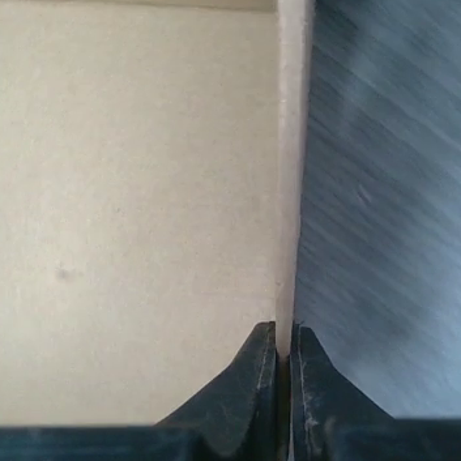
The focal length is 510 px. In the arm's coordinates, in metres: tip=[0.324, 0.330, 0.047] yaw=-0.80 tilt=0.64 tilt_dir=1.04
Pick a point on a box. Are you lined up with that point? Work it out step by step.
Box: pixel (90, 176)
Going straight down, the gripper lands at: (299, 300)
Offset right in the picture ≈ -0.077 m
Offset up in the picture ≈ 0.041 m
Picture right, in the arm's axes = (cos(yaw), sin(yaw)) = (cos(-0.80), sin(-0.80)) = (0.697, -0.717)
Picture up, in the arm's axes = (-sin(yaw), cos(yaw)) = (0.717, 0.697)
Move = offset right * picture right + offset up * picture up = -0.077 * (0.697, -0.717) + 0.041 * (0.717, 0.697) = (-0.024, 0.084) m
Target = tip + move = (0.324, 0.330) + (-0.024, 0.084) = (0.300, 0.414) m
Length of the move = sqrt((-0.024)^2 + 0.084^2) = 0.087 m
Lined up (within 0.02 m)? 0.087 >= 0.02, so no
